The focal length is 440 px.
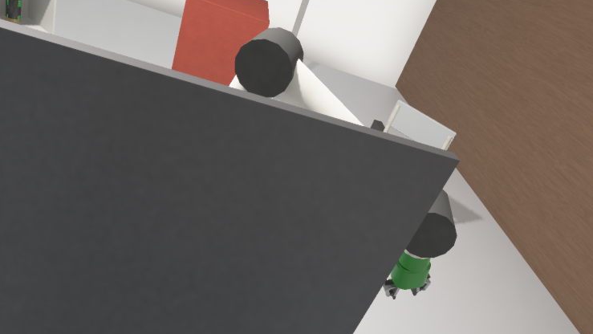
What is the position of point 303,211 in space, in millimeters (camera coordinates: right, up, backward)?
(10, -60, -596)

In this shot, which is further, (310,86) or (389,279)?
(389,279)

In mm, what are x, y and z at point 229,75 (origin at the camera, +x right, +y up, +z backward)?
(-421, 572, -2777)

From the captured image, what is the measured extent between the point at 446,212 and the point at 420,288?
263mm

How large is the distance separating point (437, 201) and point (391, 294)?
0.876 feet

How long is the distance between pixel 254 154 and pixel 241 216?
3.87 inches

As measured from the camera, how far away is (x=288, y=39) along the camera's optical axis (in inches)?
29.83

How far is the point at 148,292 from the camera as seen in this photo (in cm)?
65.6

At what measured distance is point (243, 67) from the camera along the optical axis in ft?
2.41

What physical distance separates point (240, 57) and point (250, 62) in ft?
0.06

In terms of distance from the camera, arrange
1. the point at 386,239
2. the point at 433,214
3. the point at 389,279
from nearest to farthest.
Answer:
the point at 386,239 → the point at 433,214 → the point at 389,279

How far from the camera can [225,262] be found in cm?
63.5

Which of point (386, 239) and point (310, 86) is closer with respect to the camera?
point (386, 239)

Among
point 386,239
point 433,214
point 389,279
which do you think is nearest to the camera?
point 386,239

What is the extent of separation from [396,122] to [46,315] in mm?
2400

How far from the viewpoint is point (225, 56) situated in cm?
270.9

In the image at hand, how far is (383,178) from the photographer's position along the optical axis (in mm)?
576

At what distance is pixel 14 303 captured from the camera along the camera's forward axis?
64.7 cm

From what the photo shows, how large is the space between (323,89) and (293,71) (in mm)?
64

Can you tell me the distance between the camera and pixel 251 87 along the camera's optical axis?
0.75 meters

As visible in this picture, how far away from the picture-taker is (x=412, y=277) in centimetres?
87.0

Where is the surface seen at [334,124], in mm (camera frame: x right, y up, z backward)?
(46, 51, -527)

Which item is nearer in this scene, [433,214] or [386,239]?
[386,239]
